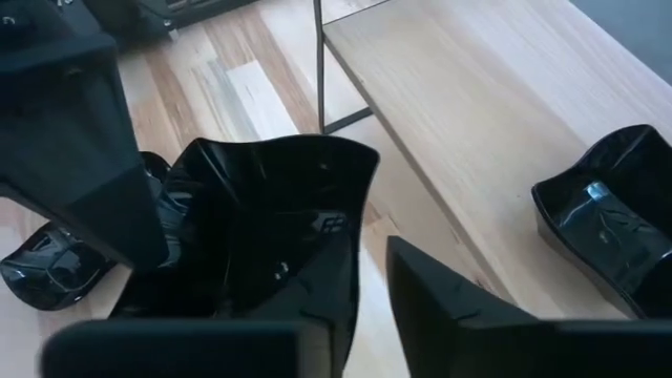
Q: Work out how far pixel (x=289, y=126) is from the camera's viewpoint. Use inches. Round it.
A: 16 inches.
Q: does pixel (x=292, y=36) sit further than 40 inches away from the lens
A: No.
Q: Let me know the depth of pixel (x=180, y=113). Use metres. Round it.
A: 0.42 metres.
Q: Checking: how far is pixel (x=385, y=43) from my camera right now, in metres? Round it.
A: 0.26 metres.
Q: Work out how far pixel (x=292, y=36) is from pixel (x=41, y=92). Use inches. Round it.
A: 16 inches.
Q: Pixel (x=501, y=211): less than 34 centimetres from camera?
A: Yes.
